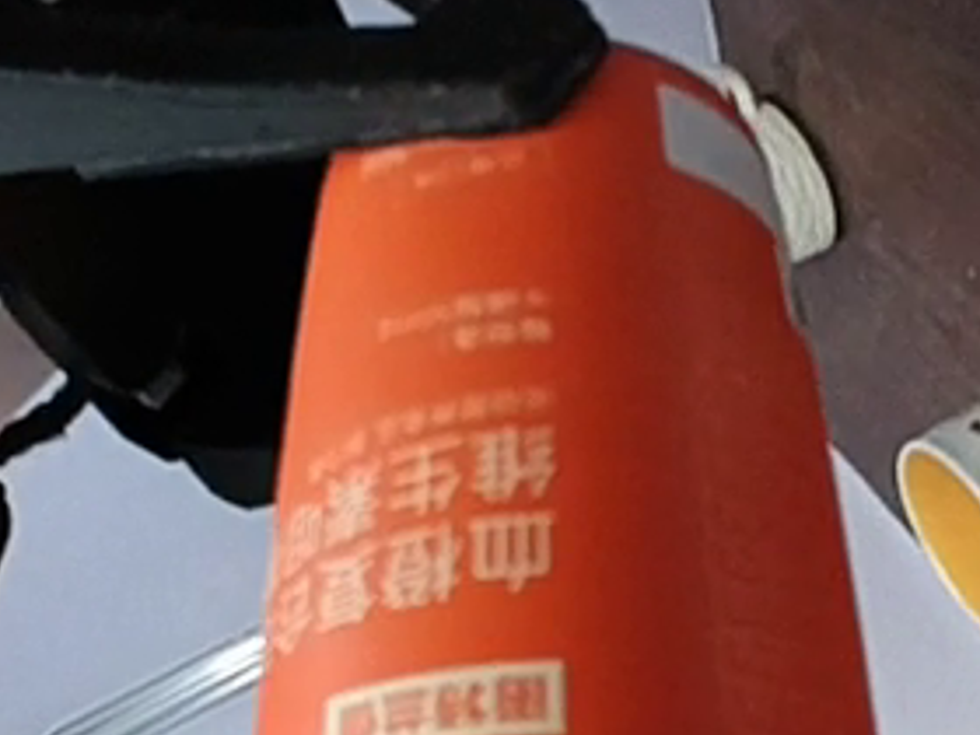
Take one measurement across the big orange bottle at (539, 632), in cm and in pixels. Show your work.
Physical size ≈ 4.6 cm
Opposite edges: (270, 652), (853, 610)
Size in pixels = √((853 - 270)² + (652 - 610)²) = 585 px
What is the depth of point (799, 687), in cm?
8.4
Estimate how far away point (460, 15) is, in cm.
11.1
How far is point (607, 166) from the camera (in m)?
0.104
